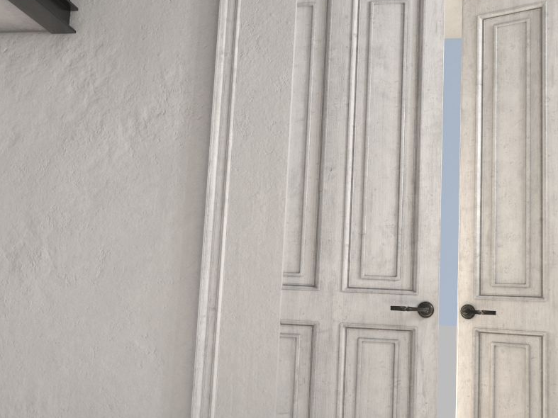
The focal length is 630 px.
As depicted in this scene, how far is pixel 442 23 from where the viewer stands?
10.7 ft

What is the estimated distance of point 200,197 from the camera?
335cm

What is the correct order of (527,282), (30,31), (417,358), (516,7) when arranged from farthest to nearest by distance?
(30,31) → (516,7) → (527,282) → (417,358)

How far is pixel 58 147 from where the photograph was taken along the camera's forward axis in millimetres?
3564

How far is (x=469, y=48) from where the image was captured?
3.58 m

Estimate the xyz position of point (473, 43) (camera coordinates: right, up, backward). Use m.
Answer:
(1.12, 0.95, -3.57)

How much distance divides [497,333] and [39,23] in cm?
300

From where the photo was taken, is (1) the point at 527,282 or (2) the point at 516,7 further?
(2) the point at 516,7

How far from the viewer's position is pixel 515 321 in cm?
320

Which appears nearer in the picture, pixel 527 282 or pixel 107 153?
pixel 527 282

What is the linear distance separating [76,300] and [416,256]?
180cm

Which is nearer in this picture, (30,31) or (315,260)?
(315,260)

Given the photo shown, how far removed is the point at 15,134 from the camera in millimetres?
3632

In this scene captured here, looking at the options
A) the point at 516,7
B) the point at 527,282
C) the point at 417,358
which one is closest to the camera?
the point at 417,358

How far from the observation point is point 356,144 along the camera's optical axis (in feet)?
10.7

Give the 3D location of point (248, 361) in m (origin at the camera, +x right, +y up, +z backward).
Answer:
(-0.15, -0.77, -3.16)

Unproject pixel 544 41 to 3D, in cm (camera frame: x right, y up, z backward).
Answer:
(143, 90, -334)

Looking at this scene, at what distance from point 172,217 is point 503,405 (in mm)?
1988

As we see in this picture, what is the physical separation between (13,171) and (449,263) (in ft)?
136

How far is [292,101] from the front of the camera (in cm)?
337

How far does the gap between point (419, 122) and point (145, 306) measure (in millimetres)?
1709

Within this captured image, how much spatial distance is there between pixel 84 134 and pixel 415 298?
2.00m

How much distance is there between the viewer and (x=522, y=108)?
3376 mm
